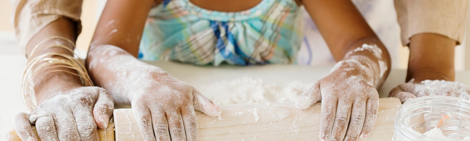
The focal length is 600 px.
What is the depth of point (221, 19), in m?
0.927
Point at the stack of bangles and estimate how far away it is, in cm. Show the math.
Location: (48, 64)
Endpoints: (21, 84), (75, 54)
Size in pixels = sqrt((75 - 21)**2 + (84 - 54)**2) = 62 px
Physical size ~ 8.0 cm
Depth = focal length * physical size / size in pixels = 600 * 8.0 / 62 = 77.4 cm
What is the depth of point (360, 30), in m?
0.834
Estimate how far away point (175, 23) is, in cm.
95.0
